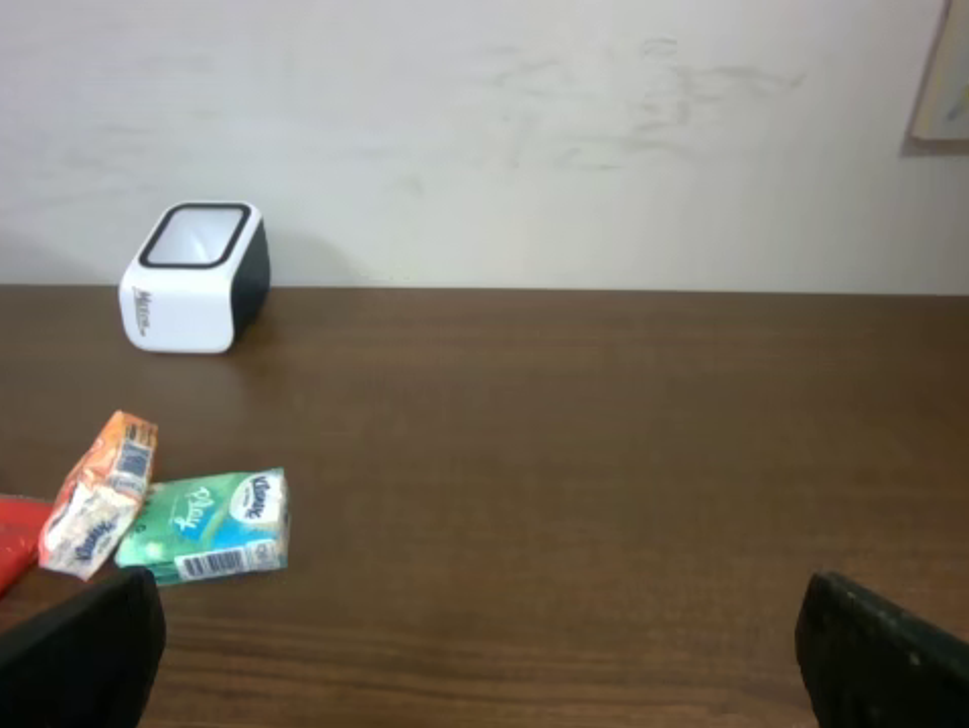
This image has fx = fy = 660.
Operator: To get my fingers lined up with the packet near column 209, row 534, which way and how far do I move sideways (mm)? Format: JSON Positive means left.
Robot: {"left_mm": 128}
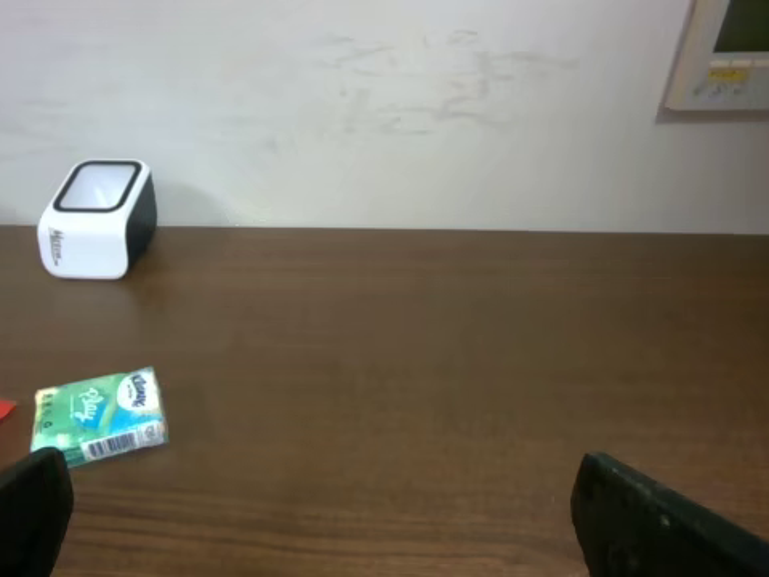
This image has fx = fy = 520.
Operator: To get my fingers lined up with the packet near column 101, row 422, which way and how far do I move sideways (mm)? Format: JSON Count left as positive.
Robot: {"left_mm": 132}
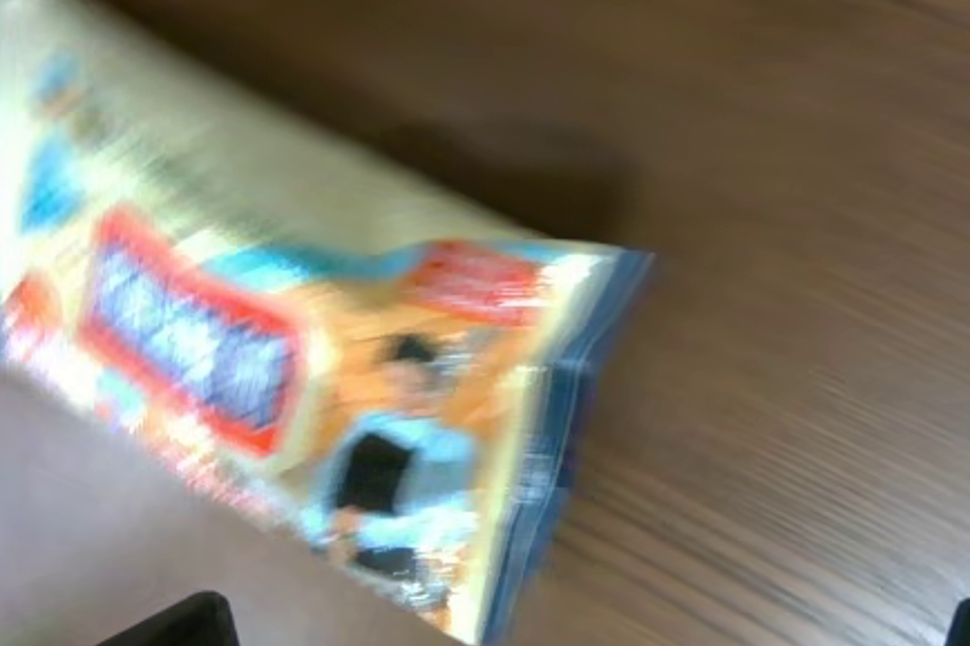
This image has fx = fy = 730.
Operator: To get my fingers lined up with the packet, which way and how far do I move sideways (mm)? Format: JSON Use signs: + is left.
Robot: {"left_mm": 84}
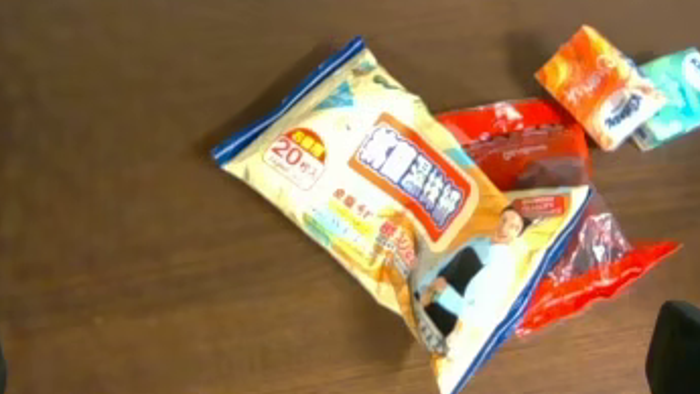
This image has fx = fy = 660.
Operator: To get my fingers lined up with the packet near column 350, row 157, which way and how far do I move sideways (mm)? Format: JSON Positive means left.
Robot: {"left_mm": -12}
